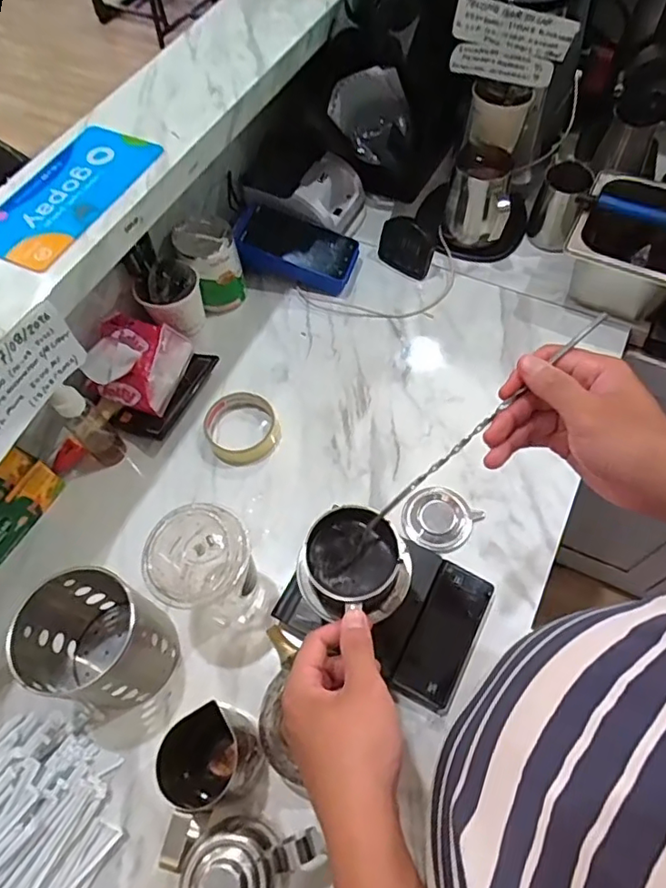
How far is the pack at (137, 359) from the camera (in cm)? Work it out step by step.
Edges: (92, 347), (176, 389)
Physical span ≈ 10.9 cm
Span in pixels = √((176 - 92)² + (389 - 347)²) = 94 px
Focal length ≈ 570 px
Distance = focal length × physical span / span in pixels = 570 × 10.9 / 94 = 66.1 cm
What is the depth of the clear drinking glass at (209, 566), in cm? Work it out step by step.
Edges: (143, 582), (272, 582)
Physical span ≈ 12.1 cm
Span in pixels = 272 - 143 = 129 px
Distance = focal length × physical span / span in pixels = 570 × 12.1 / 129 = 53.5 cm
